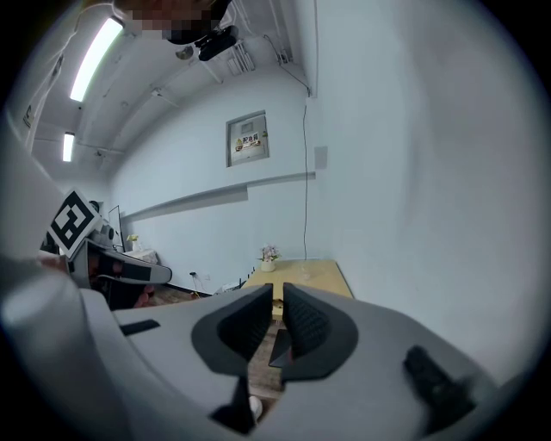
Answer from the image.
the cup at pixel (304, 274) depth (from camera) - 839 mm
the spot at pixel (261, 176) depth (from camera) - 1162 mm
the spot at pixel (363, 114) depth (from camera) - 303 mm
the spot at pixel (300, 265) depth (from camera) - 971 mm
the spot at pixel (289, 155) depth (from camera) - 1084 mm
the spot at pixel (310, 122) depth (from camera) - 920 mm
